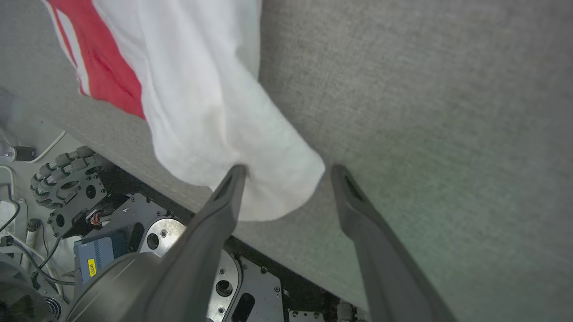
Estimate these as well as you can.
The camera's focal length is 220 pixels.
Q1. How far does the surface at (274,12) lie from the point of view of this shot?
A1. 9.2 centimeters

Q2. Guess how far the surface at (471,95) is from the lens.
A2. 7.9 centimeters

Q3. Say the depth of the surface at (379,40).
A3. 8.2 centimeters

Q4. Find the distance between the surface at (453,56) and the camera.
A4. 7.7 centimeters

Q5. If I'm looking through this camera, how far away is the surface at (387,26)?
A5. 8.0 centimeters

Q6. Quick check: how far is the surface at (379,40) from the surface at (404,86)?
A6. 2.0 centimeters

Q7. depth from camera for the surface at (478,66)
A7. 7.6 centimeters

Q8. From the camera, how far is the surface at (404,86)?
A8. 8.5 centimeters

